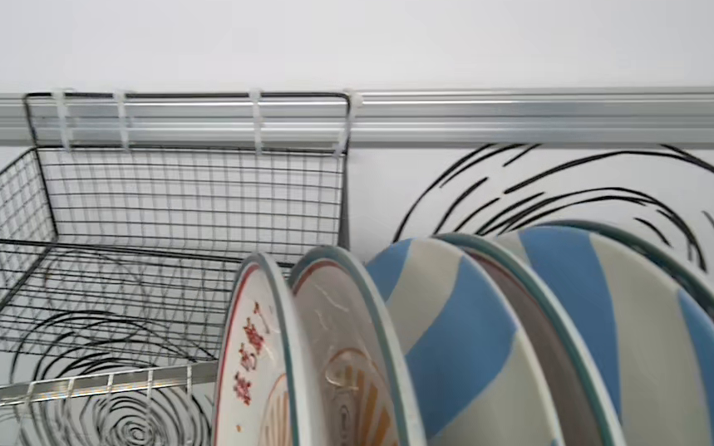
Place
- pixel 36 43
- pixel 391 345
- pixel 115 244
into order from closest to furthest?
pixel 391 345 → pixel 36 43 → pixel 115 244

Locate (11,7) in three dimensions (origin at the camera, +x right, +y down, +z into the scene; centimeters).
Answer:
(-28.1, -16.4, 42.1)

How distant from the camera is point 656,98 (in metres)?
0.456

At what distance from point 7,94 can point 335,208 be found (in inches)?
11.94

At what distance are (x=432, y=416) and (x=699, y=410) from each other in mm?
69

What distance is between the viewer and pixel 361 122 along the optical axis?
0.449 meters

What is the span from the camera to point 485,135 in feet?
1.505

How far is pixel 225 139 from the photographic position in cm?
44.0

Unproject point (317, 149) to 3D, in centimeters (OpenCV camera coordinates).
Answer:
(-3.6, -5.3, 44.8)

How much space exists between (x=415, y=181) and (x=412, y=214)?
3.0cm

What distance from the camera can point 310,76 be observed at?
0.452 metres

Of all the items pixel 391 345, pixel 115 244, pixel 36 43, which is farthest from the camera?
pixel 115 244

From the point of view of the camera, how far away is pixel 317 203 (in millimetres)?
482

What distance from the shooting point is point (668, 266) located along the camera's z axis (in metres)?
0.186

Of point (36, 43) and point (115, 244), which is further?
point (115, 244)

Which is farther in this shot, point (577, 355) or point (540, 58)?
point (540, 58)

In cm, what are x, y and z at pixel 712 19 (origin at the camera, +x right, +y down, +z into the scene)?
(22.8, -12.3, 44.7)

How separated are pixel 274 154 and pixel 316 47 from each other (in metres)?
0.082

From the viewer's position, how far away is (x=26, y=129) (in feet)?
1.405

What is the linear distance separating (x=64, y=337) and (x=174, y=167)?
280 mm

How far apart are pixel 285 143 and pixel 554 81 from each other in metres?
0.202

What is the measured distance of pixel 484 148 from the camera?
48.9 centimetres
